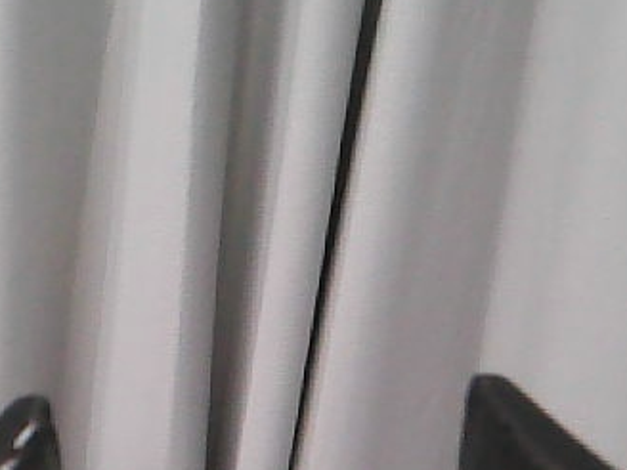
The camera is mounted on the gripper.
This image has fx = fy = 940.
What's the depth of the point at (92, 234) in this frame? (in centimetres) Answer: 67.7 centimetres
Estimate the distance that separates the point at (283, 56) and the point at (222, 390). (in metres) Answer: 0.244 metres
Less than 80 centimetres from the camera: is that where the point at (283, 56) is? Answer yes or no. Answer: yes
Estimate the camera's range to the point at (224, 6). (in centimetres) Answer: 60.8 centimetres
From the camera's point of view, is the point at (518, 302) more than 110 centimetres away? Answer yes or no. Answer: no
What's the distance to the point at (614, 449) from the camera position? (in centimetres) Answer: 65.2 centimetres
